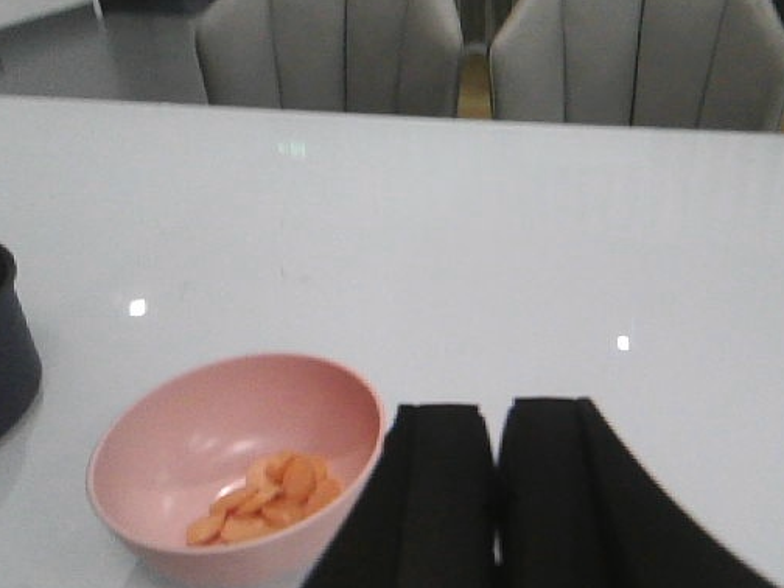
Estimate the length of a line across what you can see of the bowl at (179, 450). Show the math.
Real size ≈ 13.4 cm
Edge pixels: (160, 573), (305, 356)
Size in pixels = sqrt((305 - 160)^2 + (573 - 356)^2) = 261 px
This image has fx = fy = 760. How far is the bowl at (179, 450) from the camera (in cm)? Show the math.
Distance from the camera = focal length * real size / size in pixels = 760 * 13.4 / 261 = 39.0 cm
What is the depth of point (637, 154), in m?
0.821
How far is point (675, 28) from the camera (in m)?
1.267
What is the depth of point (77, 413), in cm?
46.6
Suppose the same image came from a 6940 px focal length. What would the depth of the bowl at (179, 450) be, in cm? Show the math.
Distance from the camera = focal length * real size / size in pixels = 6940 * 13.4 / 261 = 356.3 cm
